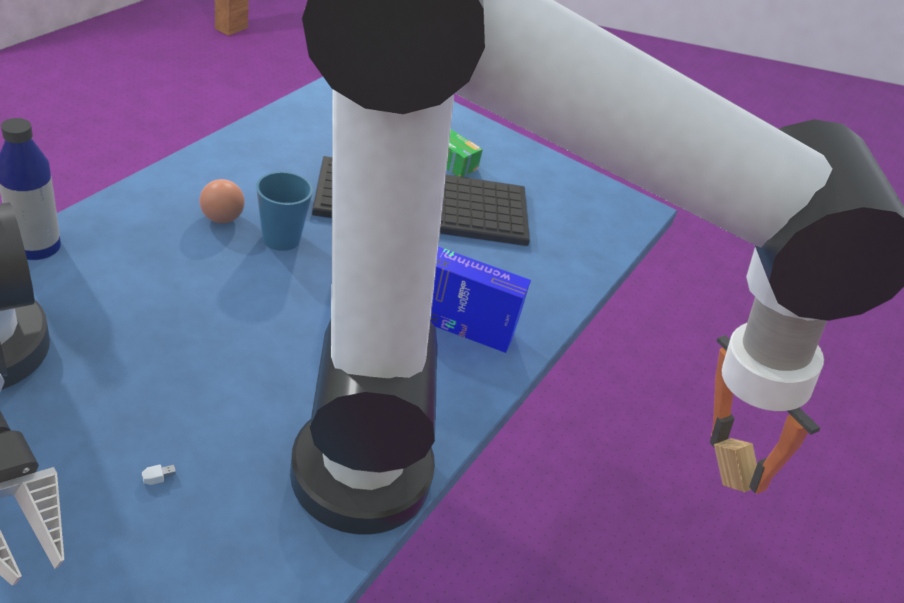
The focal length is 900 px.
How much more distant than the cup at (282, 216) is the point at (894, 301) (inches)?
52in
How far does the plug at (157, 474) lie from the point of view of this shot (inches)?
34in
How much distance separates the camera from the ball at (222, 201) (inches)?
45in
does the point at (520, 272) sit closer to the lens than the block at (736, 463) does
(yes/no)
no
